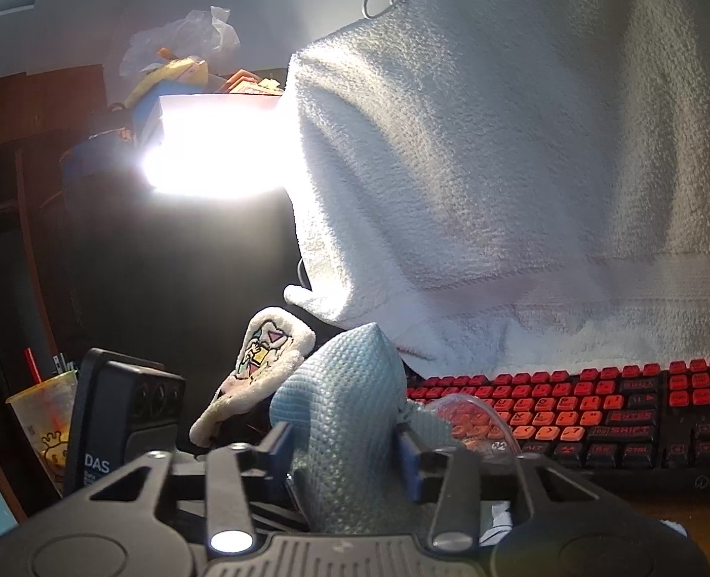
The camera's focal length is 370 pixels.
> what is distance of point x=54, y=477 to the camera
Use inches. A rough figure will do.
About 9 inches from the camera.
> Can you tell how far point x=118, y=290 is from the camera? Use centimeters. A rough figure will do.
I'd estimate 41 centimeters.
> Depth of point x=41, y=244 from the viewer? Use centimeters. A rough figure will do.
Its depth is about 119 centimeters.
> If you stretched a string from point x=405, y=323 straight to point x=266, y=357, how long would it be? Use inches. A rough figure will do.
Somewhere around 6 inches.
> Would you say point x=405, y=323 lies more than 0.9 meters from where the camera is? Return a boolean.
false
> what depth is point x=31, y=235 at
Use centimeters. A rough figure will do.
Somewhere near 117 centimeters.
